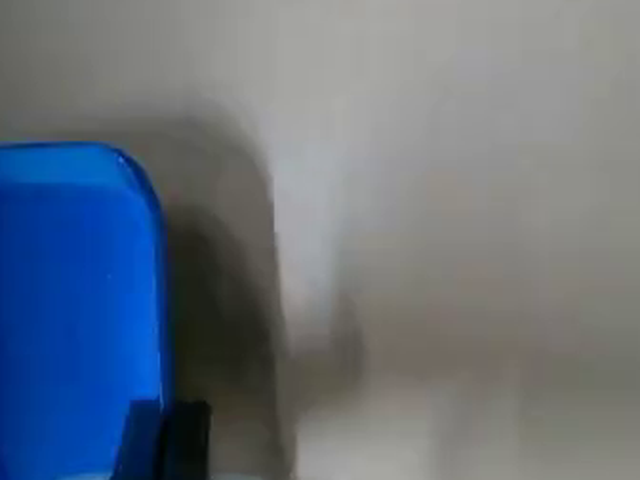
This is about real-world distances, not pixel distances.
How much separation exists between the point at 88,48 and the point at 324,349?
91mm

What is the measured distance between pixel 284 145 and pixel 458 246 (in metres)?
0.042

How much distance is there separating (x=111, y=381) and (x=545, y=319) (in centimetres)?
9.6

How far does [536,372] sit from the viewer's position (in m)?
0.152

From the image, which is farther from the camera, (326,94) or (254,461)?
(254,461)

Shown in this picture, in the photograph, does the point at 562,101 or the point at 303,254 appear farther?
the point at 303,254

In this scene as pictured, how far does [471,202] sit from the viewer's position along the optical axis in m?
0.149

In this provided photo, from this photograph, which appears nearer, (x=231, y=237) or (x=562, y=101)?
(x=562, y=101)

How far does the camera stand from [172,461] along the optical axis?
12.5cm

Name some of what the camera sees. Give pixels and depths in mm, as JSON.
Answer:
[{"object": "blue tray", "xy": [44, 305], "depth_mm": 172}]

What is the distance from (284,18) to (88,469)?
11.5cm

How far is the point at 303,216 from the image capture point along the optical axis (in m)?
0.162

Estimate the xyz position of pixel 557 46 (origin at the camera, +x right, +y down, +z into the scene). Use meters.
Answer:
(0.043, -0.035, 0.139)

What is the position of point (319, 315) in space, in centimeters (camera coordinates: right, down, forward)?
(-0.1, 1.6, 16.5)

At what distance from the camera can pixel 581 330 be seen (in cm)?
14.7

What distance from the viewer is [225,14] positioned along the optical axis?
6.26 inches

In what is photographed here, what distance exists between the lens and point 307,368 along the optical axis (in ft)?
0.553

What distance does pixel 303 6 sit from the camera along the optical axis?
15.3 cm
